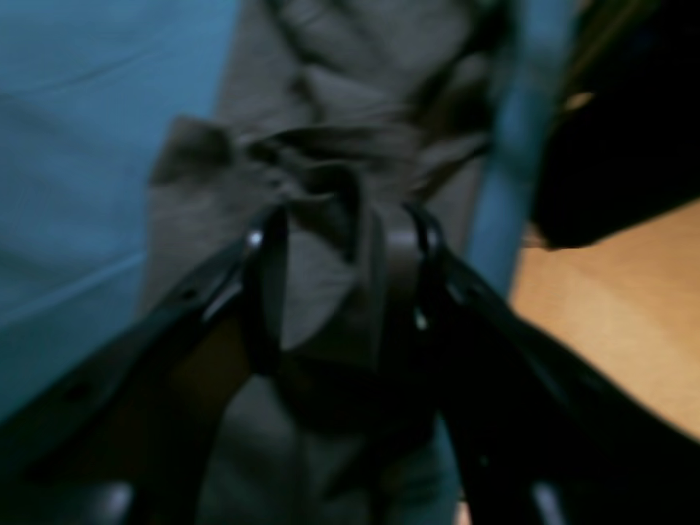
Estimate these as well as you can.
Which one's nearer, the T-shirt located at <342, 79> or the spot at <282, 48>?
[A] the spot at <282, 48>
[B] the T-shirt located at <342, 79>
B
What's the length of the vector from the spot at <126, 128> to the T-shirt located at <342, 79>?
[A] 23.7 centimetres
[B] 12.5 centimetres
B
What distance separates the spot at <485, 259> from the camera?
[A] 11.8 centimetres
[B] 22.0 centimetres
B
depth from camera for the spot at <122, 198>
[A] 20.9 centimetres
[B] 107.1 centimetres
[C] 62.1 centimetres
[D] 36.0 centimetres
A
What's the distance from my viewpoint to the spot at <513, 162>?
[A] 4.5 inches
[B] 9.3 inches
B
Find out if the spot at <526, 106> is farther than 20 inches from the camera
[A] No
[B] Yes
A
